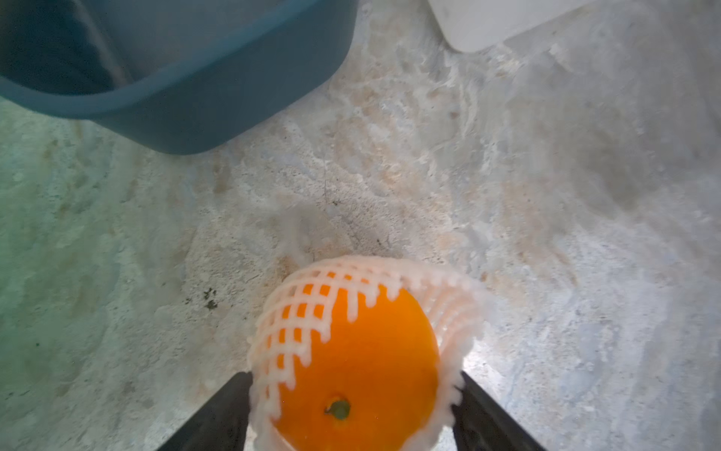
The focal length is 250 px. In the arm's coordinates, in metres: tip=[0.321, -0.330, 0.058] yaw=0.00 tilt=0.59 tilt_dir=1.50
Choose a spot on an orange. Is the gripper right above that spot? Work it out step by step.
Orange: at (362, 362)
Where the gripper would land: (352, 376)
Gap right in the picture ≈ 0.003 m
Gap up in the picture ≈ 0.009 m
Picture right, in the arm's axes = (cos(yaw), sin(yaw)) = (cos(0.00), sin(0.00)) = (1.000, 0.000)
Picture up, in the arm's axes = (-sin(yaw), cos(yaw)) = (0.000, 1.000)
Move = gap right × picture right + gap up × picture up = 0.003 × (1.000, 0.000) + 0.009 × (0.000, 1.000) = (0.003, 0.009) m
Goal = tip + move = (0.321, -0.330) + (0.003, 0.009) = (0.324, -0.321) m
Length of the move = √(0.003² + 0.009²) = 0.009 m
Lined up (within 0.02 m)? 0.009 < 0.02, so yes
